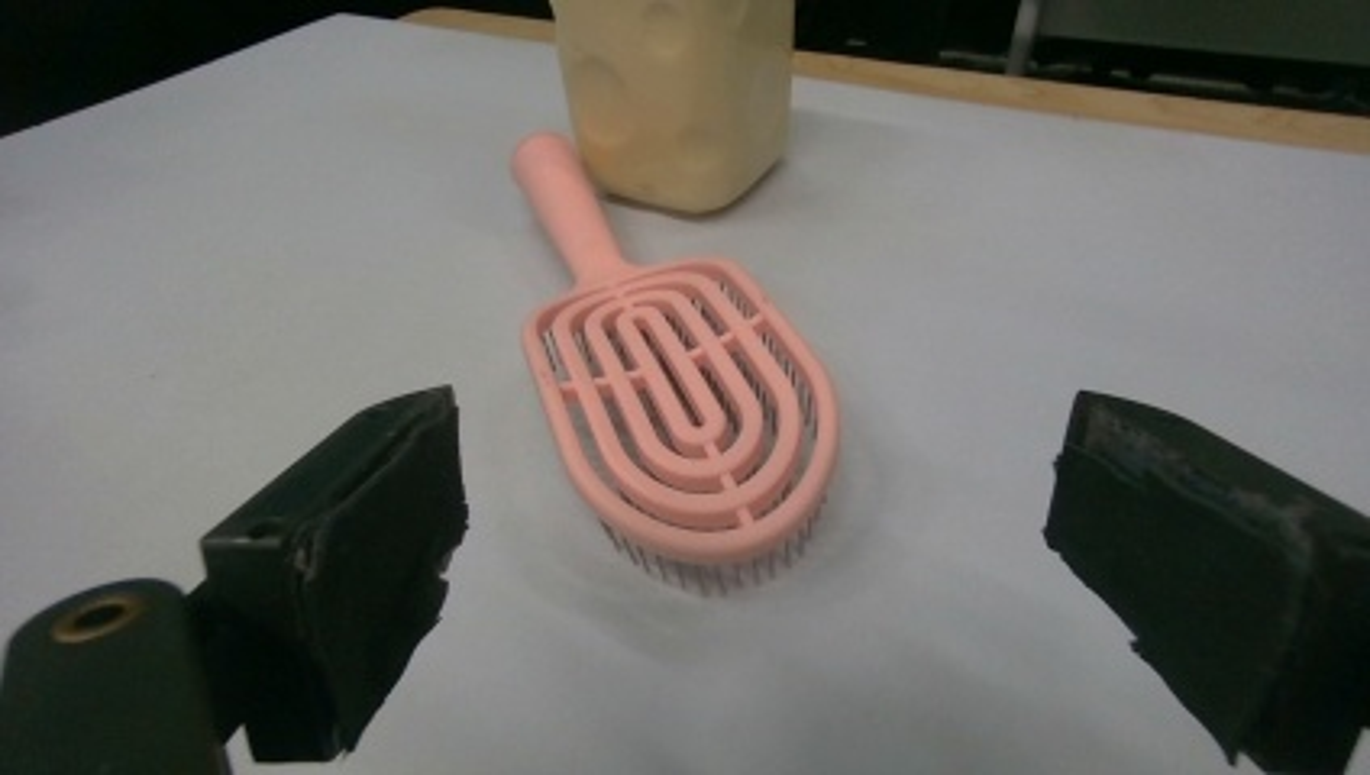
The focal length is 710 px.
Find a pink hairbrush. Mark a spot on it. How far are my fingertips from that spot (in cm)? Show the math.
Where the fingertips would meet: at (739, 427), depth: about 11.2 cm
Pink hairbrush: at (683, 379), depth: about 19.6 cm
Forward = object depth - fingertip depth = 19.6 - 11.2 = 8.4 cm
Right of the fingertips: about -0.9 cm
Down from the fingertips: about -0.9 cm
Total distance = sqrt(forward^2 + right^2 + down^2) = sqrt(8.4^2 + (-0.9)^2 + (-0.9)^2) = 8.5 cm
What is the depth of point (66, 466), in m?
0.234
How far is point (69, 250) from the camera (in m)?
0.341
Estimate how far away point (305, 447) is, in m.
0.232
